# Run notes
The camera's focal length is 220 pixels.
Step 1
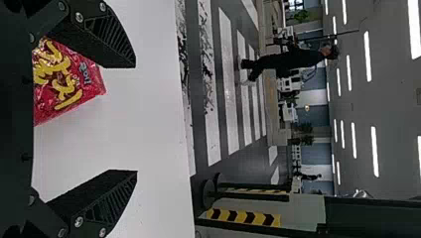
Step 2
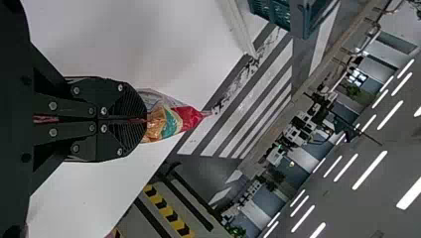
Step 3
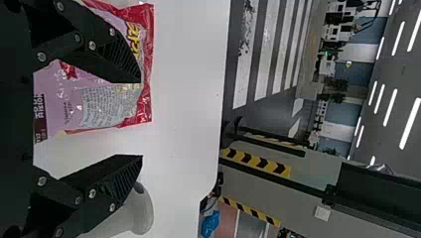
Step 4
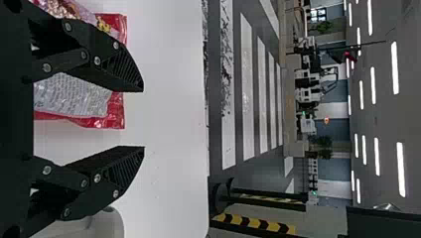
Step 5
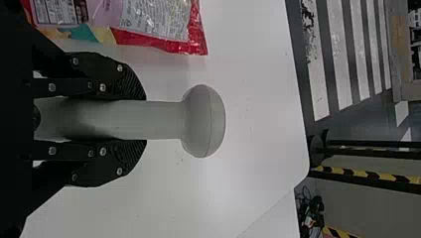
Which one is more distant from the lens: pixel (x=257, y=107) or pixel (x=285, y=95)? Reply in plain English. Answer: As for pixel (x=257, y=107) and pixel (x=285, y=95), the farther away is pixel (x=285, y=95).
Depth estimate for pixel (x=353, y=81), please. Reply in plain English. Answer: The camera is separated from pixel (x=353, y=81) by 10.5ft.
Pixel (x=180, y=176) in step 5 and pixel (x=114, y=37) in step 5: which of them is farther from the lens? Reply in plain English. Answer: Between pixel (x=114, y=37) in step 5 and pixel (x=180, y=176) in step 5, the one that lies farther from the camera is pixel (x=180, y=176) in step 5.
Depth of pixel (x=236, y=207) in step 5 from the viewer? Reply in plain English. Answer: Measured from the camera, pixel (x=236, y=207) in step 5 is 1.3ft away.
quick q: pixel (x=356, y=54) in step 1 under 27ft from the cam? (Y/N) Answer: Y
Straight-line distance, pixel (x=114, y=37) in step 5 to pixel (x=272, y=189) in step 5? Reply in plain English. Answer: The estimated distance from pixel (x=272, y=189) in step 5 to pixel (x=114, y=37) in step 5 is 1.3ft.
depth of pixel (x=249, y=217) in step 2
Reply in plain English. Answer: Pixel (x=249, y=217) in step 2 appears at a camera distance of 47.9ft.
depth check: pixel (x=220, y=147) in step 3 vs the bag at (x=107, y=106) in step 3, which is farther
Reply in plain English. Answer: Of the two, pixel (x=220, y=147) in step 3 and the bag at (x=107, y=106) in step 3, the farther is pixel (x=220, y=147) in step 3.
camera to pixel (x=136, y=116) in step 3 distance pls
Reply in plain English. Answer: In camera coordinates, pixel (x=136, y=116) in step 3 has a depth of 1.1ft.
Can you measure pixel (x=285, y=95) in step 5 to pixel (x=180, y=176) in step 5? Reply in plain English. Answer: Straight-line distance, pixel (x=285, y=95) in step 5 to pixel (x=180, y=176) in step 5: 1.1ft.
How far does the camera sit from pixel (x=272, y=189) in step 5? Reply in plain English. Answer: Pixel (x=272, y=189) in step 5 sits 1.5ft from the camera.
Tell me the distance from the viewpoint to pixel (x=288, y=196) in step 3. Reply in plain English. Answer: From the lens, pixel (x=288, y=196) in step 3 is about 7.5ft away.
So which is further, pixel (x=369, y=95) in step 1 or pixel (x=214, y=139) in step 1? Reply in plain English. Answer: Comparing how far pixel (x=369, y=95) in step 1 and pixel (x=214, y=139) in step 1 are from the camera, the farther is pixel (x=369, y=95) in step 1.
